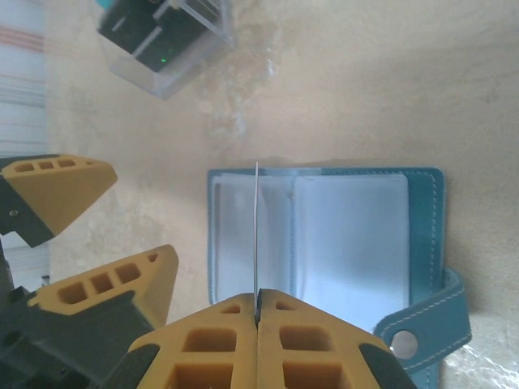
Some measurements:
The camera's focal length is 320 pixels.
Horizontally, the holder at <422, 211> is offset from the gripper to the right.
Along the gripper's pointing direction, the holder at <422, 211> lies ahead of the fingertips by 0.050m.
